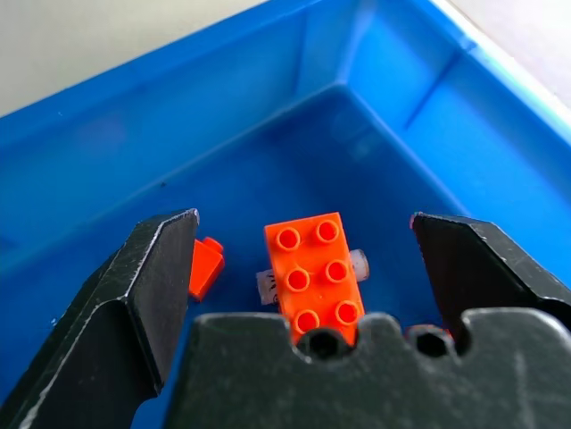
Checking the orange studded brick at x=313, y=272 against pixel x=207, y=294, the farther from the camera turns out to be pixel x=207, y=294.
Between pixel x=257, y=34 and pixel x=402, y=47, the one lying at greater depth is pixel x=402, y=47.
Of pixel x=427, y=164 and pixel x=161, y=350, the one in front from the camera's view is pixel x=161, y=350.
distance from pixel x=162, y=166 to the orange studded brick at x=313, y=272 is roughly 9.4 cm
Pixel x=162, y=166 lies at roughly 17.6 cm from the camera.
